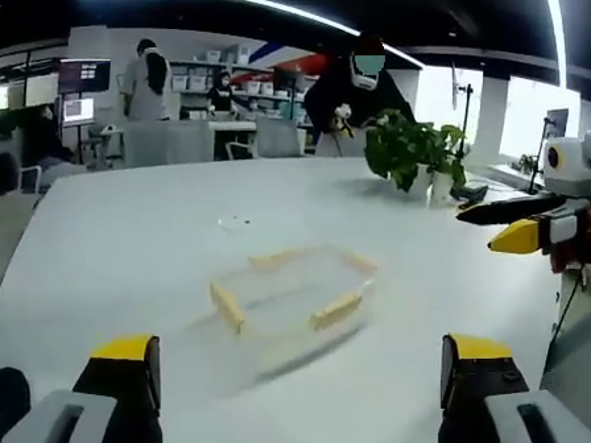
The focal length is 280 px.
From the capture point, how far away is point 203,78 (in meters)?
4.812

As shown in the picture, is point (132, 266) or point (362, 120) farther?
point (362, 120)

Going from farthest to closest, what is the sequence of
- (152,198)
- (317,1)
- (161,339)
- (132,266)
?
(317,1) > (152,198) > (132,266) > (161,339)

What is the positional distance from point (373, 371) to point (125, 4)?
5.458 meters

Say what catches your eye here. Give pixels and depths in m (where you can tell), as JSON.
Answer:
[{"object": "clear food container", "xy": [292, 289]}, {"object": "potted plant", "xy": [417, 148], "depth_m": 0.770}, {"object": "white bench", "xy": [98, 245], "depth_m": 0.412}]

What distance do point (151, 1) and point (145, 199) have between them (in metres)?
4.769

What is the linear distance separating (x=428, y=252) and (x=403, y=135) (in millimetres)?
428

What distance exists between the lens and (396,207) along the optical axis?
77.2 centimetres

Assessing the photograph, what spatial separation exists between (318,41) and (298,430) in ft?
20.468

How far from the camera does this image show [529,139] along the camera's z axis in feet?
12.852

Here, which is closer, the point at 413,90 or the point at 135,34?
the point at 135,34

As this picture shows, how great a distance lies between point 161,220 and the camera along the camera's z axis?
54.2 centimetres

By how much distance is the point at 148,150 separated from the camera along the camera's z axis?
1177mm

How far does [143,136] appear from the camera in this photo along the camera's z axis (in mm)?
1146

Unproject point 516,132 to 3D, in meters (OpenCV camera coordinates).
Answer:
(4.432, -1.755, 4.115)

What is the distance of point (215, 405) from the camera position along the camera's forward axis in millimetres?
204

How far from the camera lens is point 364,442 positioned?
178 millimetres

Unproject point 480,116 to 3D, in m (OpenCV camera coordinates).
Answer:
(3.847, -2.164, 4.598)
